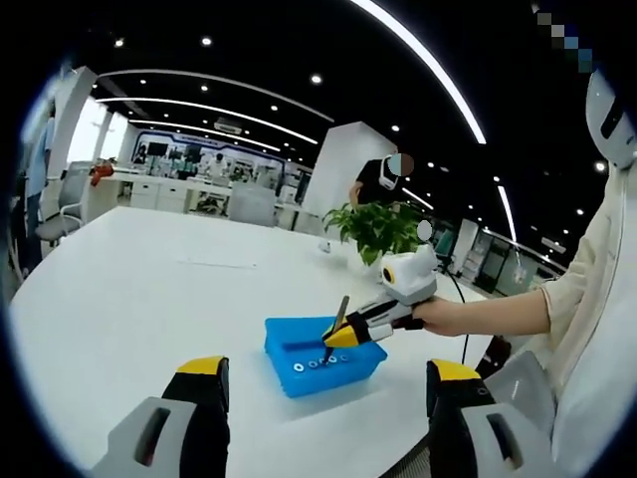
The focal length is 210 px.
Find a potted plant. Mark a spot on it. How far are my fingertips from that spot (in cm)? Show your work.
Where the fingertips would meet: pixel (336, 356), depth ≈ 11.6 cm
Potted plant: pixel (381, 229), depth ≈ 71.9 cm
Forward = object depth - fingertip depth = 71.9 - 11.6 = 60.3 cm
Right of the fingertips ≈ 17.7 cm
Down from the fingertips ≈ -16.1 cm
Distance = √(forward² + right² + down²) = √(60.3² + 17.7² + (-16.1)²) = 64.9 cm
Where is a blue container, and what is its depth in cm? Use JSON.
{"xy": [293, 339], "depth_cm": 32.8}
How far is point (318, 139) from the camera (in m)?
4.570
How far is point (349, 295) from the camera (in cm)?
62.2
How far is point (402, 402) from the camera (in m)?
0.263
